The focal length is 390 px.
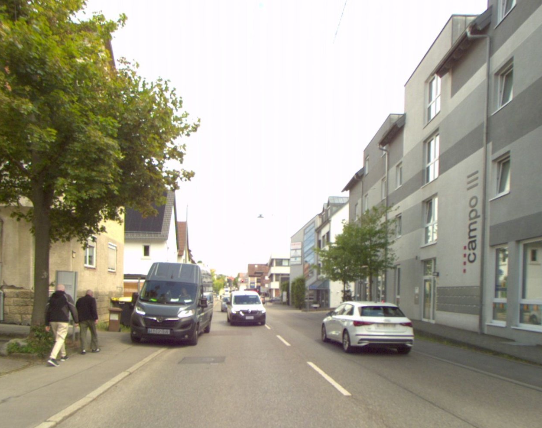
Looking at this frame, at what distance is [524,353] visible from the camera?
1020 centimetres

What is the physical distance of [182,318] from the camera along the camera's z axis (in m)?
11.5

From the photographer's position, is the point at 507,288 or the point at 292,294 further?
the point at 292,294

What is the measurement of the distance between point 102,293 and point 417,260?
1554 cm

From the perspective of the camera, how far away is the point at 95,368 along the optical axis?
8124 mm

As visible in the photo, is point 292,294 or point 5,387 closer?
point 5,387

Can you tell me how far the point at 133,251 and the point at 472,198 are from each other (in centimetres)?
3328

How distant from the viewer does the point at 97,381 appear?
693 centimetres

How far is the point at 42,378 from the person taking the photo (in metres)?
6.96

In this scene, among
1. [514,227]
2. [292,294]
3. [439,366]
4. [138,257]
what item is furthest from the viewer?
[292,294]

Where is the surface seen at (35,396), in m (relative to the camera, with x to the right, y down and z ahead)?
(-3.84, 2.92, 5.76)

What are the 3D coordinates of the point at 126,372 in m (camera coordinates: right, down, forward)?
(-3.15, 3.40, 7.91)

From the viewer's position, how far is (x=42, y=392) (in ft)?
19.6

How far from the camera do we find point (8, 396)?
5.75m

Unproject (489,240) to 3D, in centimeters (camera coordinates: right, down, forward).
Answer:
(732, 99, 1371)

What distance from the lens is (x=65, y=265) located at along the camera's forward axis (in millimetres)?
14600

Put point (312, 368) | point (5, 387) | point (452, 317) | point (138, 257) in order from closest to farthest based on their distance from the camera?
point (5, 387) → point (312, 368) → point (452, 317) → point (138, 257)

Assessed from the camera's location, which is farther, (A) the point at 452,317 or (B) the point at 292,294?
(B) the point at 292,294

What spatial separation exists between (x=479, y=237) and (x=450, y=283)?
8.61 ft

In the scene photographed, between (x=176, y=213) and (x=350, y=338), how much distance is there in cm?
3987

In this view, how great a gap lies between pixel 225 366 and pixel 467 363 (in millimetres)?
6002

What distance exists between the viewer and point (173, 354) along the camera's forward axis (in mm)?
10659

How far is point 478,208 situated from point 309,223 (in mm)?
41580
